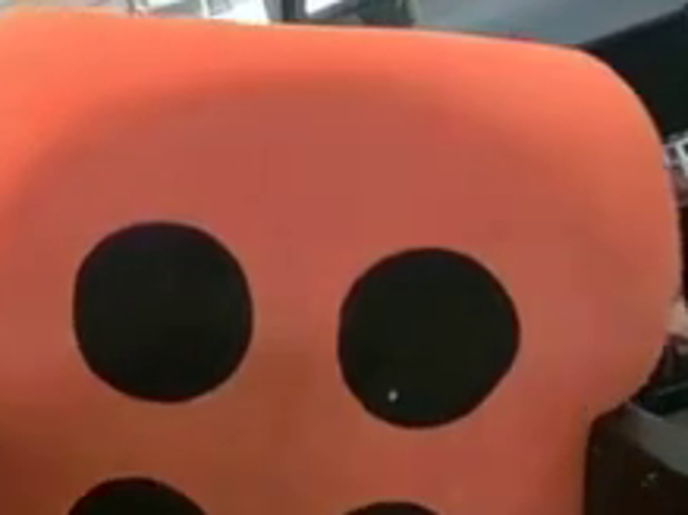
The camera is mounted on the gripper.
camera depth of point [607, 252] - 10.5 centimeters
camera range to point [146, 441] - 9.8 centimeters
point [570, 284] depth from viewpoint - 10.5 centimeters
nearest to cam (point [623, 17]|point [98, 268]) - point [98, 268]
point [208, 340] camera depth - 10.0 centimeters
